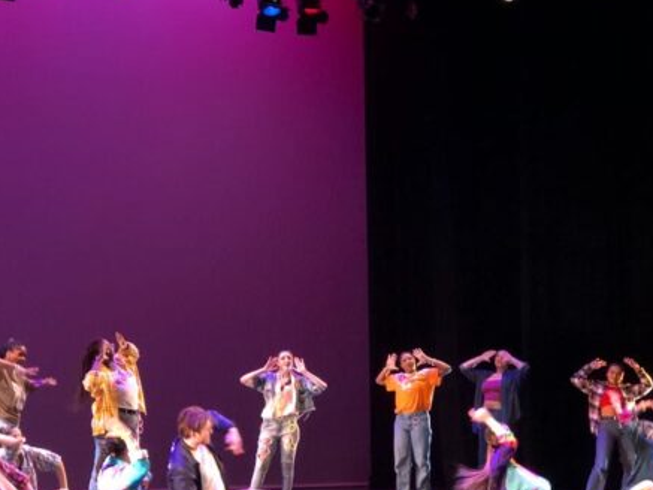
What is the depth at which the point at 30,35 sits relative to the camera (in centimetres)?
1299

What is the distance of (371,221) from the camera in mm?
14225

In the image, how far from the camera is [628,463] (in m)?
11.6

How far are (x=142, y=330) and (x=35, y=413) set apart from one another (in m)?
1.27

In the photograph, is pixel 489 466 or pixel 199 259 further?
pixel 199 259

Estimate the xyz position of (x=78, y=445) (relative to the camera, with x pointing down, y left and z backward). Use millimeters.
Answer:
(1881, 2323, -12854)

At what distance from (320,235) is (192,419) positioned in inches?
261

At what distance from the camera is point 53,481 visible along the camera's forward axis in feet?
42.7

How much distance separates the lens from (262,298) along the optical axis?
13.7 metres

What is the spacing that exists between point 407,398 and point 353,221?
2702mm

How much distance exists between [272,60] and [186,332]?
9.45ft

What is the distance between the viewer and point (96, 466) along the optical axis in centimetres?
939

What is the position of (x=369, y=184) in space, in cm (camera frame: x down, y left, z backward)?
(-62, -45, -1423)

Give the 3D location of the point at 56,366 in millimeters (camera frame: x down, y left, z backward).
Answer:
(1133, 2516, -12801)

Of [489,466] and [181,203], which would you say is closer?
[489,466]

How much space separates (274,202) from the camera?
45.4 feet

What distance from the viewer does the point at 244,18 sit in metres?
13.9

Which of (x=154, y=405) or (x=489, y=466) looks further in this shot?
(x=154, y=405)

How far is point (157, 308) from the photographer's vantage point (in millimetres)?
13273

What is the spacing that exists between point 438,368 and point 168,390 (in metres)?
2.77

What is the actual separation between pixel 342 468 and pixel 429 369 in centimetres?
239
